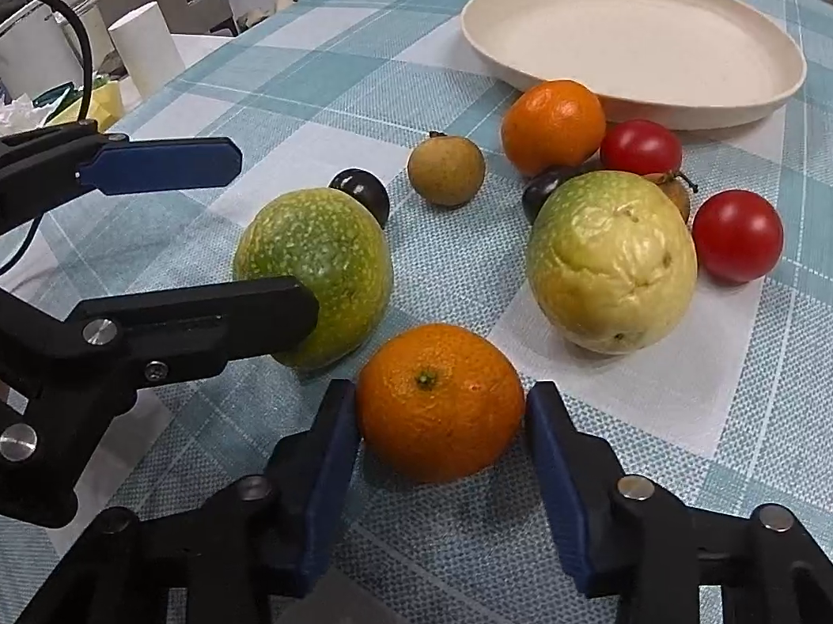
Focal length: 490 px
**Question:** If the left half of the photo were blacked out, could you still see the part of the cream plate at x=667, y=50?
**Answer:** Yes

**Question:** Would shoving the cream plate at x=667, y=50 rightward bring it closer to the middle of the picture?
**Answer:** No

